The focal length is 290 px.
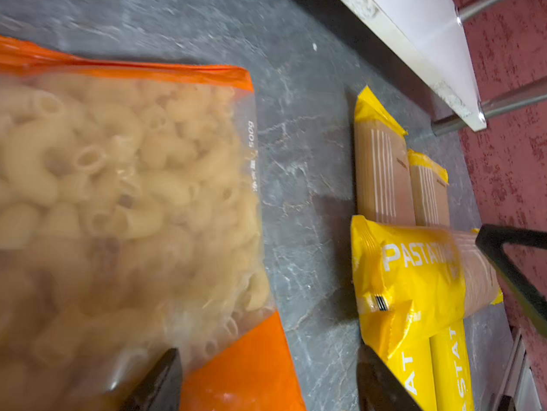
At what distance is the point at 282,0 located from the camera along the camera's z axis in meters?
0.249

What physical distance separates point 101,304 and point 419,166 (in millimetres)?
338

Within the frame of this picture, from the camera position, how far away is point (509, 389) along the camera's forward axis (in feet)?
1.533

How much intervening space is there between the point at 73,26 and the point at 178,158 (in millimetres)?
73

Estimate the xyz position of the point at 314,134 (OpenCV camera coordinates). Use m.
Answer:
(0.034, -0.056, 0.244)

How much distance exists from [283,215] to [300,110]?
88 mm

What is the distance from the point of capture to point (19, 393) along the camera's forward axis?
0.091 meters

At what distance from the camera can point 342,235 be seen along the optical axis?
24.3cm

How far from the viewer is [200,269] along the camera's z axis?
13.2 centimetres

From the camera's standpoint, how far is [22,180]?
0.103 metres

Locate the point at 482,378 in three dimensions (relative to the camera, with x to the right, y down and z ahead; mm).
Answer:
(280, 216, 403)

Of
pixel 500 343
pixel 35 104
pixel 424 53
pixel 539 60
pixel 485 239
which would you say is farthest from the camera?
pixel 539 60

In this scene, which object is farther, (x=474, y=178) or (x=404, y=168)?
(x=474, y=178)

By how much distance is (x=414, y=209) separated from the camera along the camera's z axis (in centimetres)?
32.9

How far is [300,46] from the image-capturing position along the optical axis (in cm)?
25.5

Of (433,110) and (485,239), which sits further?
(433,110)

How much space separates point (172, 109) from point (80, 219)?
62 mm

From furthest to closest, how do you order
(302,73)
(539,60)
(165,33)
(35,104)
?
(539,60), (302,73), (165,33), (35,104)

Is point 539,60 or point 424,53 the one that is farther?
point 539,60

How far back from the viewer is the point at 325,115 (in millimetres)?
261

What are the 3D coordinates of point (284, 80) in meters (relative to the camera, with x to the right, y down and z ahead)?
(0.008, -0.093, 0.230)

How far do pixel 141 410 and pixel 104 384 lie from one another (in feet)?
0.145

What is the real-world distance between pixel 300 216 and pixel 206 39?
0.414 ft
